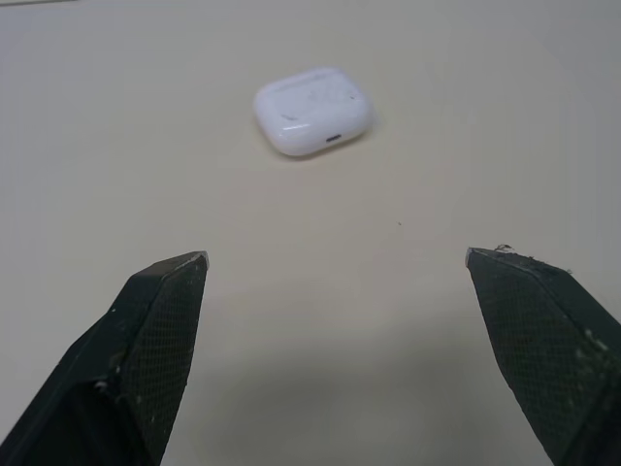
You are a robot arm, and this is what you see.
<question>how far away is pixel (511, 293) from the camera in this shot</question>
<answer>Around 7.8 centimeters</answer>
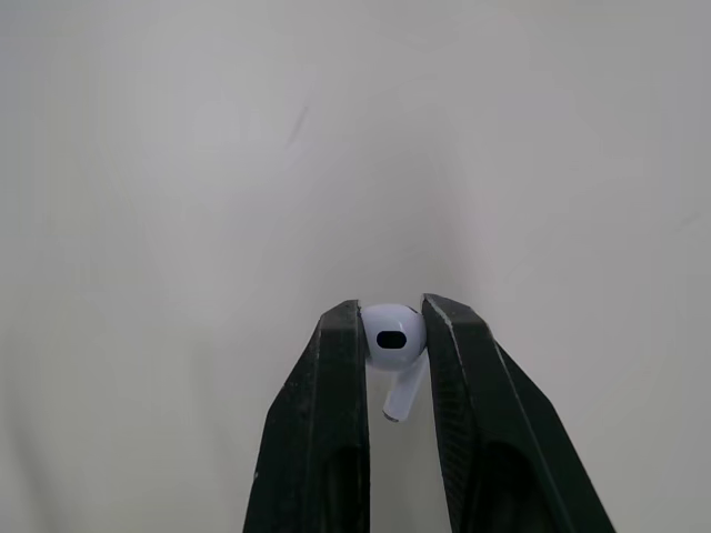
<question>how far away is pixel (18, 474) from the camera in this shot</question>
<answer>Around 13.6 centimeters</answer>
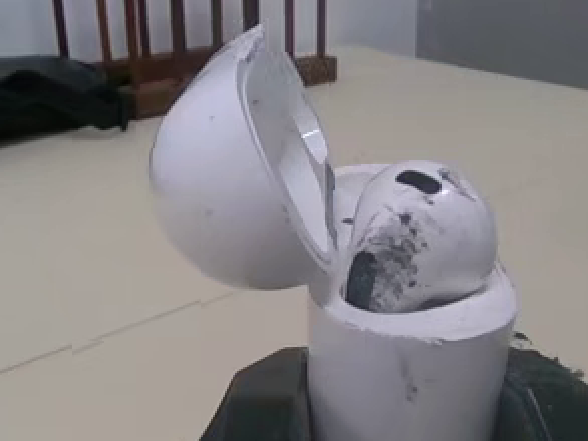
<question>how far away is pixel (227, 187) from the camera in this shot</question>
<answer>Around 6.9 centimeters</answer>
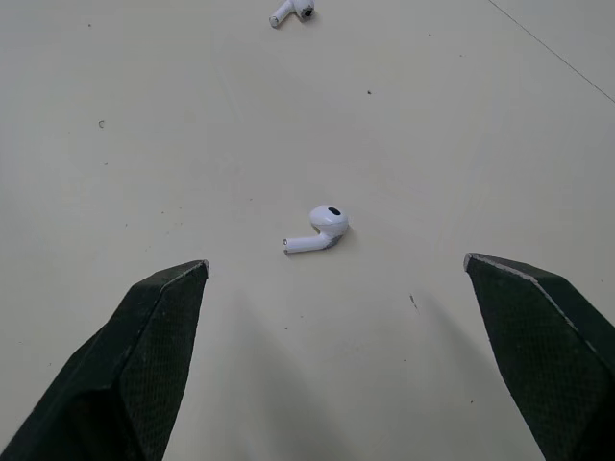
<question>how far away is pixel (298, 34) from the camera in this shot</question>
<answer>Around 22.3 centimeters</answer>
